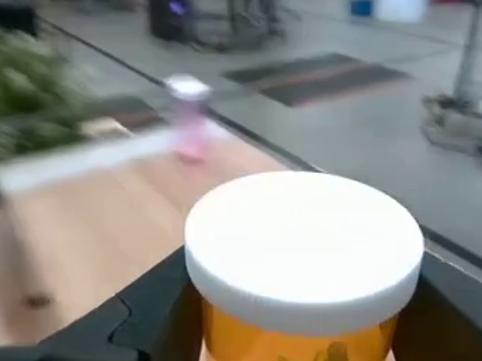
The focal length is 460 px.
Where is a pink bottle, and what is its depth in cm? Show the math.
Pixel: (190, 92)
Opposite edges: (187, 76), (187, 160)
Size in pixels = 160 - 76 = 84 px
Real size ~ 6.8 cm
Distance = focal length * real size / size in pixels = 460 * 6.8 / 84 = 37.2 cm
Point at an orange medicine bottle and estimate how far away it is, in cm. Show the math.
Pixel: (305, 242)
Opposite edges: (204, 301), (408, 301)
Size in pixels = 408 - 204 = 204 px
Real size ~ 3.5 cm
Distance = focal length * real size / size in pixels = 460 * 3.5 / 204 = 7.9 cm
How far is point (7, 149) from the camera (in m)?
0.416
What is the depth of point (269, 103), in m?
3.454
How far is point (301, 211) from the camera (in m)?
0.089
